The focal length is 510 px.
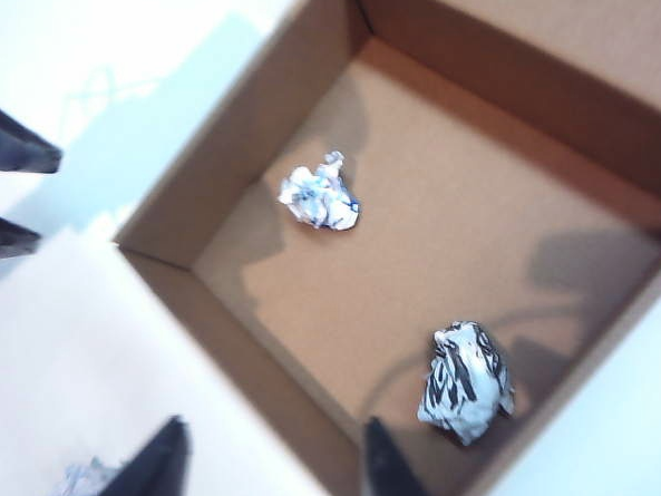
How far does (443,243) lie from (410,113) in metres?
0.077

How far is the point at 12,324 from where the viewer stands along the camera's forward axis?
0.365 m

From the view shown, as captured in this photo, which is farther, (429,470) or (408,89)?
(408,89)

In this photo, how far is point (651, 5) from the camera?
0.601 feet

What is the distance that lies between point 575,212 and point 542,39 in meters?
0.083

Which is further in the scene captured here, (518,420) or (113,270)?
(113,270)

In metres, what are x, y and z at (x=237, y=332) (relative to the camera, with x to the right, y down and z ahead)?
(-0.050, 0.046, 0.277)

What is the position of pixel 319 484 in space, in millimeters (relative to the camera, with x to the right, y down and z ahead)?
(-4, 92, 199)

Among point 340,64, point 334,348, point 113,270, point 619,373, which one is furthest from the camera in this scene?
point 113,270

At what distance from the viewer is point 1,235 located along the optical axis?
15.3 cm

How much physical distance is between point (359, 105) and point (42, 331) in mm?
265

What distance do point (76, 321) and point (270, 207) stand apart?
160 mm

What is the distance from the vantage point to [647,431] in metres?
0.216

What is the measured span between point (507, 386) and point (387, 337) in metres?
0.062

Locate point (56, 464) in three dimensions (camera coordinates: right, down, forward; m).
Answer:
(-0.174, 0.137, 0.323)

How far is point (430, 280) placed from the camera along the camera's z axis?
25.8cm

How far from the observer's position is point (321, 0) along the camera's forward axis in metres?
0.255

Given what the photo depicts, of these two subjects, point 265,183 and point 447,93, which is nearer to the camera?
point 447,93

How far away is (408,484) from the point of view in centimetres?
8.1

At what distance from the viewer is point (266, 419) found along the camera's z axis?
216 mm

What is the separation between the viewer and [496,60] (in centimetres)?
22.7

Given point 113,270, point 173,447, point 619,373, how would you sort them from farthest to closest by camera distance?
point 113,270 > point 619,373 > point 173,447

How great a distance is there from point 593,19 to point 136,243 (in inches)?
9.07
